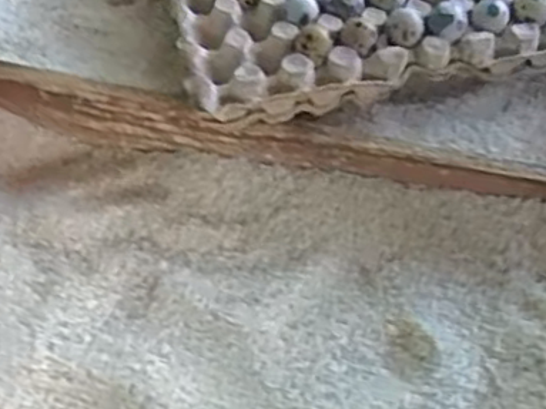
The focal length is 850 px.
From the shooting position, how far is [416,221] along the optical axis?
22.18 inches

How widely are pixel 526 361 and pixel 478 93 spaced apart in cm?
18.3

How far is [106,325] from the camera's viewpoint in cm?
54.3

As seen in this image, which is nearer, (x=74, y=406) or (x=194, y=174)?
(x=74, y=406)

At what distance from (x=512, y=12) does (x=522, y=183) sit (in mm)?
114

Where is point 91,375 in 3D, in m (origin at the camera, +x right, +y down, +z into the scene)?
(-0.109, 0.102, 0.519)

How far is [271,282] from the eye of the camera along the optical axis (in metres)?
0.56

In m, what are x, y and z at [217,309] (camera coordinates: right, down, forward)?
(-0.036, 0.066, 0.546)

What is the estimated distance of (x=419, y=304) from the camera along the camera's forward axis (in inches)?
21.79

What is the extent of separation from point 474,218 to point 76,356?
265 mm

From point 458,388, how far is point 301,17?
249 mm

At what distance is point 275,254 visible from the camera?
568 millimetres

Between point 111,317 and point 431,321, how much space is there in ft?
0.66

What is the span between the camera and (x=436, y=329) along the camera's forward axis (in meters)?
0.55

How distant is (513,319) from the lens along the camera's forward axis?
21.17 inches

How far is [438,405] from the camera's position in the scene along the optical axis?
51.9 centimetres

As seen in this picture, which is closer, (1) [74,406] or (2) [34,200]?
(1) [74,406]

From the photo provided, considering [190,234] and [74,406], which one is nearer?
[74,406]

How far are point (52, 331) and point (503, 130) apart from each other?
32.3 centimetres

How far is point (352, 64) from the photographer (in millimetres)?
534

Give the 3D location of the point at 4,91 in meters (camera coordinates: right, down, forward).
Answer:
(-0.190, -0.080, 0.591)
